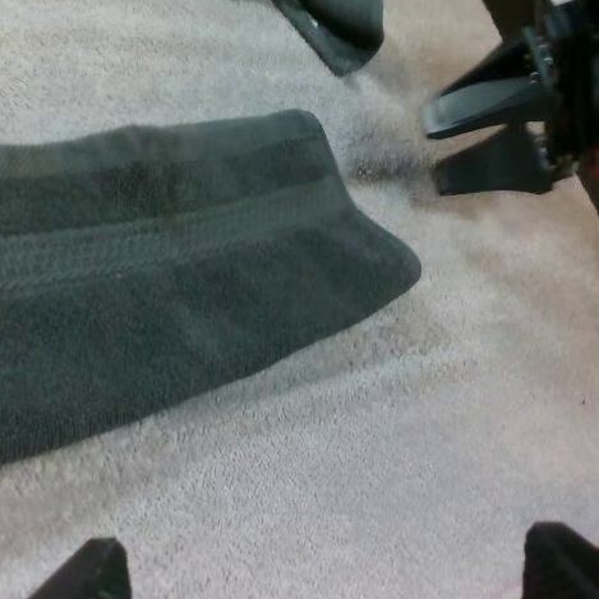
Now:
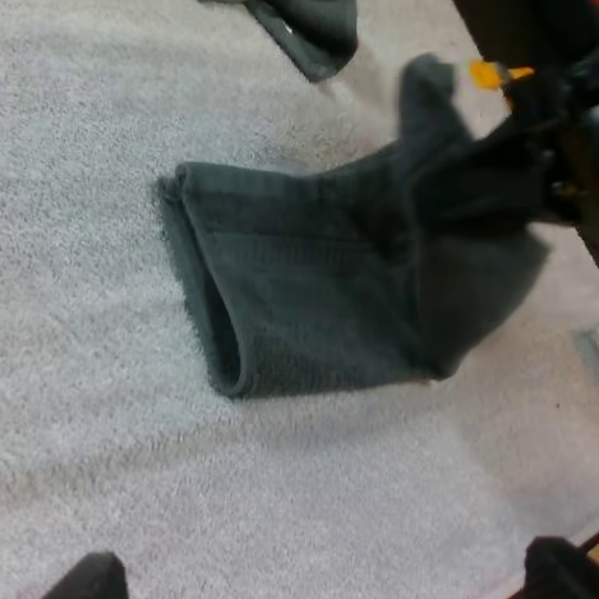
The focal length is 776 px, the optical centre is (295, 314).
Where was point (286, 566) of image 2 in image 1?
[310, 559]
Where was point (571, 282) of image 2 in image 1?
[598, 278]
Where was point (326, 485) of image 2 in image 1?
[349, 479]
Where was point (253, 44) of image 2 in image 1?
[279, 37]
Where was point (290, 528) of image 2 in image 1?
[314, 521]
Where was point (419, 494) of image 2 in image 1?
[443, 490]
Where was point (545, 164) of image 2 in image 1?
moved
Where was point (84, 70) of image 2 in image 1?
[112, 64]
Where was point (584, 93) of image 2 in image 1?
moved
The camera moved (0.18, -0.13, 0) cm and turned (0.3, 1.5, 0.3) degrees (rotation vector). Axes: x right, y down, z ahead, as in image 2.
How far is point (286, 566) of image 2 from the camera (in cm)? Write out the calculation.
Match in image 1: (310, 559)
Lens distortion: small
Without the rotation = (310, 559) rotated by (-0.3, -1.5, -0.3) degrees = (291, 563)
Shift in x = 291 − 286 = 5 px, too small to triangulate
Estimated depth ≈ 35.0 cm
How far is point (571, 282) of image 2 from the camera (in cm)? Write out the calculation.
Match in image 1: (598, 278)
Lens distortion: small
Without the rotation = (598, 278) rotated by (-0.3, -1.5, -0.3) degrees = (575, 281)
Shift in x = 575 − 571 = 4 px, too small to triangulate
Estimated depth ≈ 59.1 cm
